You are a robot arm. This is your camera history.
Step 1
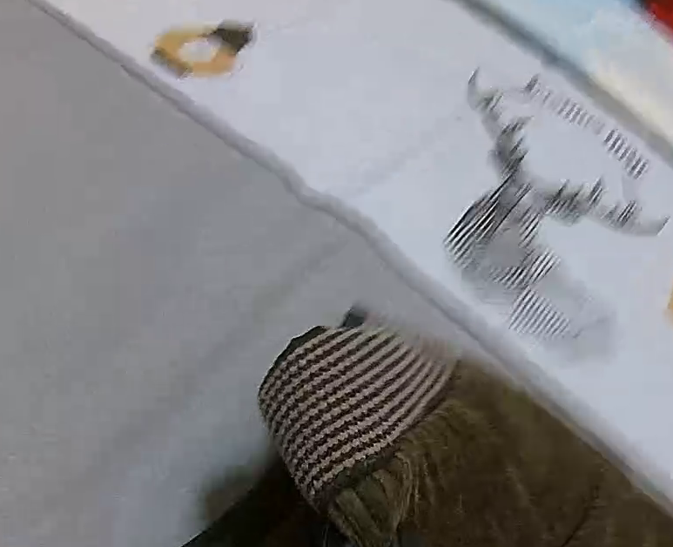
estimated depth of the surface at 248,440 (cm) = 26.5
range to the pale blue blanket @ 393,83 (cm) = 44.7
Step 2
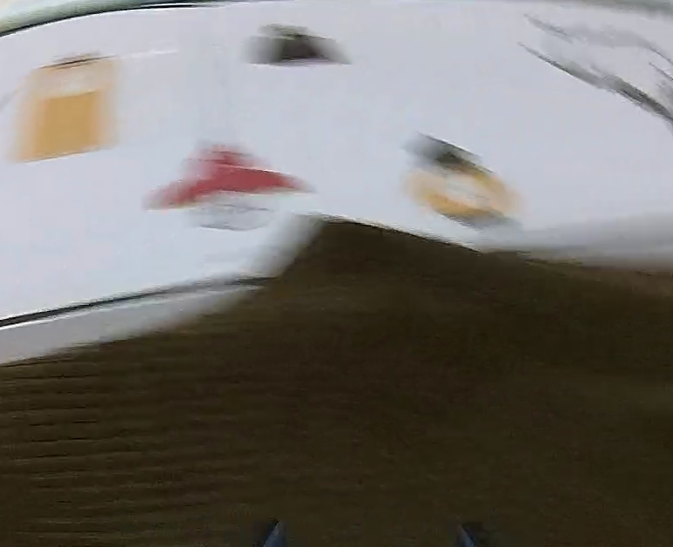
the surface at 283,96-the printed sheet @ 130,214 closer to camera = printed sheet @ 130,214
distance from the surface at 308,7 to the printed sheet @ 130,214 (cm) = 27.0
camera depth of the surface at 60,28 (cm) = 46.3
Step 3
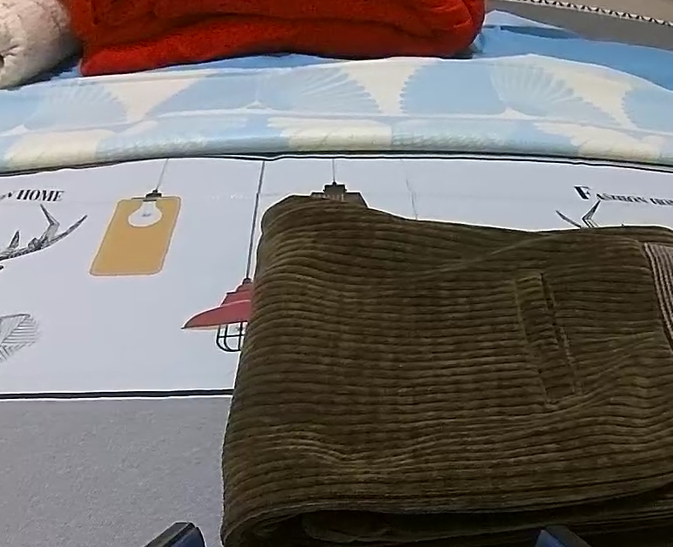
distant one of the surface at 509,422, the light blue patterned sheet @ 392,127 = light blue patterned sheet @ 392,127
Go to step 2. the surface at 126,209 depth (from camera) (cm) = 33.1
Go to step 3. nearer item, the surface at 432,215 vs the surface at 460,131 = surface at 432,215
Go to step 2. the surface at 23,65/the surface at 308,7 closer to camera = surface at 23,65
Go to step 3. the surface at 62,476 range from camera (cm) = 32.8
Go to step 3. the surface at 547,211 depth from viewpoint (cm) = 56.7
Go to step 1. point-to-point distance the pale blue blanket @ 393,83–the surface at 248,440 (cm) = 28.4
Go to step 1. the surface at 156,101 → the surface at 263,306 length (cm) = 15.2
